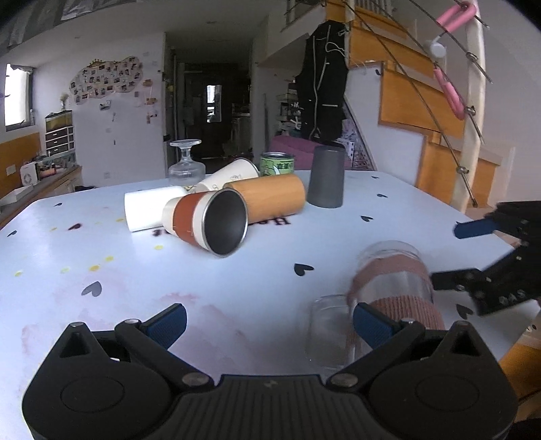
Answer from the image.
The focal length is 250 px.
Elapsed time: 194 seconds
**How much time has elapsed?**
194 seconds have elapsed.

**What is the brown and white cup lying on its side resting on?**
It is resting on the pale tabletop.

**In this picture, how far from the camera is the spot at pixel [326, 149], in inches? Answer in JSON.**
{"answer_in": 17.1}

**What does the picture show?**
A robot gripper's black fingers reach over a pale tabletop holding several cups and other containers, with a room in the background.

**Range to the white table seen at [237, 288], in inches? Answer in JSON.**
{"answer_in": 10.3}

